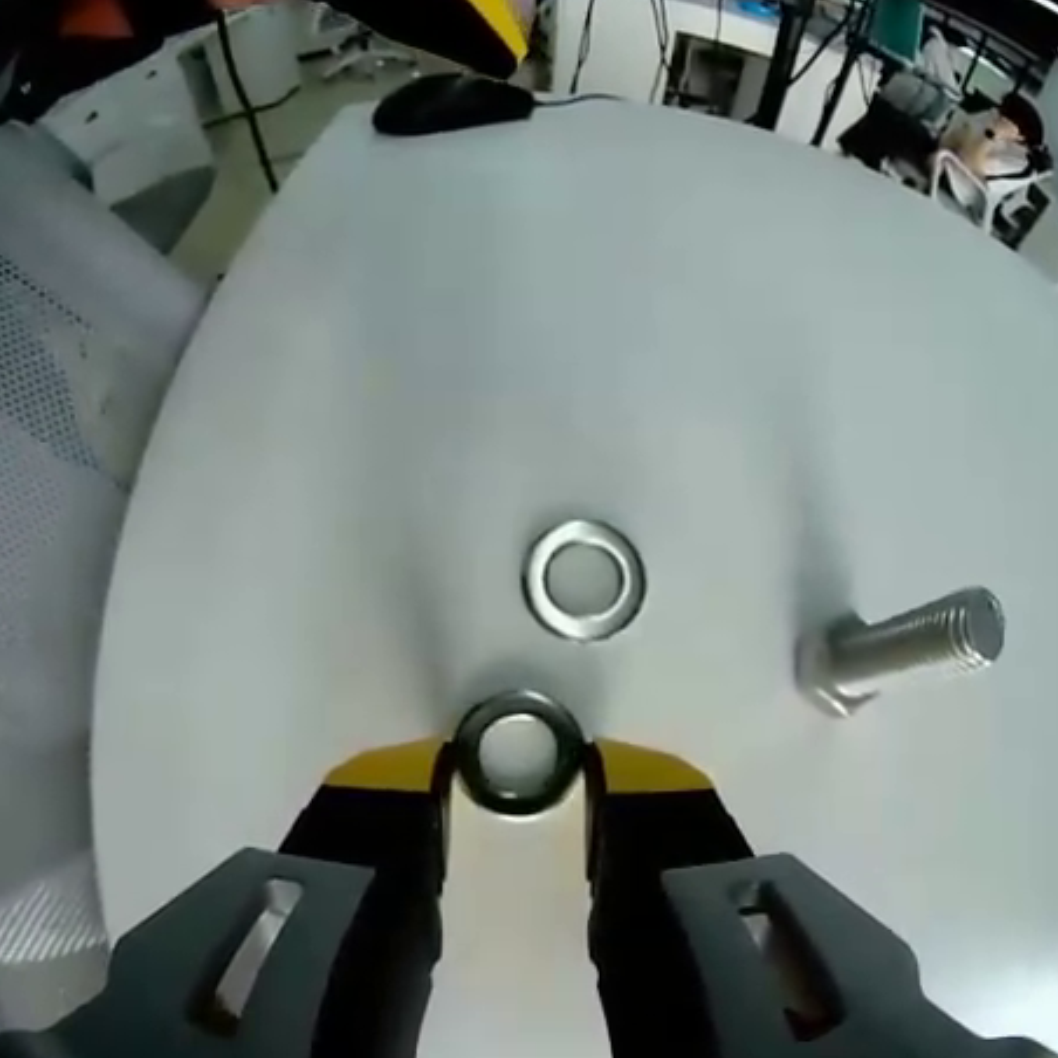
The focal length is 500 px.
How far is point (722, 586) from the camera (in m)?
0.140
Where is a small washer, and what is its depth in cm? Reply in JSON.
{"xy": [591, 534], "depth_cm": 14.6}
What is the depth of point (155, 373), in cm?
18.0
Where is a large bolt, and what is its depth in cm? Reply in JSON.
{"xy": [850, 658], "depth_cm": 10.9}
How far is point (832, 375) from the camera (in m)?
0.172
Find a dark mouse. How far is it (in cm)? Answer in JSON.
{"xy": [450, 101], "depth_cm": 23.5}
